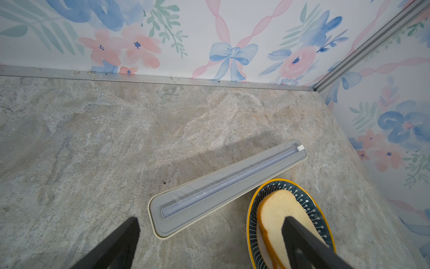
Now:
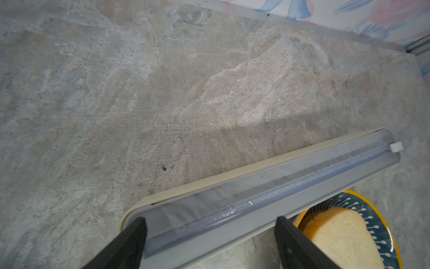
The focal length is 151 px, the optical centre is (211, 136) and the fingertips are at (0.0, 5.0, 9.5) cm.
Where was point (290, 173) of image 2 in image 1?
[238, 170]
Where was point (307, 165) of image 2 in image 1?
[248, 164]
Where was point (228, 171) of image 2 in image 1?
[204, 175]
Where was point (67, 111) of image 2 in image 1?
[101, 155]
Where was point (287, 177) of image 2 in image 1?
[237, 172]
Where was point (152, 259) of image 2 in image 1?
[168, 219]
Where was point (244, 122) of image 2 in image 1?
[212, 148]
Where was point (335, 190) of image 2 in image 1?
[267, 176]
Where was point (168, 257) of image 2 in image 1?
[176, 217]
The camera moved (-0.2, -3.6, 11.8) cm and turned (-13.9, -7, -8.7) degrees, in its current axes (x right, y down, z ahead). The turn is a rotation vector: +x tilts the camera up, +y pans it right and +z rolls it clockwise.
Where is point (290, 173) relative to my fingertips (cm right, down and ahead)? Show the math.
Match in image 1: (238, 170)
Lens distortion: small
Corrected for the turn = (238, 170) rotated by (13.9, 7, 8.7) degrees = (254, 138)
Disparity in x = 254 - 290 = -36 px
Pixels from centre = 254 - 211 = 43 px
Depth = (focal length * move right - pixels from centre * move ahead) / disparity = (151 * (-0.2) - 43 * 11.8) / (-36) = (-30.2 - 507.4) / (-36) = -537.6 / (-36) = 14.9 cm
Right of the camera ≈ 7.8 cm
Down from the camera ≈ 3.4 cm
Offset = (right, down, depth) - fingertips = (7.8, 3.4, 14.9) - (0.0, 5.0, 9.5) = (7.8, -1.6, 5.4) cm
Between the fingers? no
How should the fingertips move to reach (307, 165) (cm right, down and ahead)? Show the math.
Match in image 1: (248, 164)
Lens distortion: small
Corrected for the turn = (248, 164) rotated by (13.9, 7, 8.7) degrees = (265, 134)
Disparity in x = 265 - 307 = -42 px
Pixels from centre = 265 - 211 = 54 px
Depth = (focal length * move right - pixels from centre * move ahead) / disparity = (151 * (-0.2) - 54 * 11.8) / (-42) = (-30.2 - 637.2) / (-42) = -667.4 / (-42) = 15.9 cm
Right of the camera ≈ 10.1 cm
Down from the camera ≈ 2.8 cm
Offset = (right, down, depth) - fingertips = (10.1, 2.8, 15.9) - (0.0, 5.0, 9.5) = (10.1, -2.2, 6.4) cm
Between the fingers? no
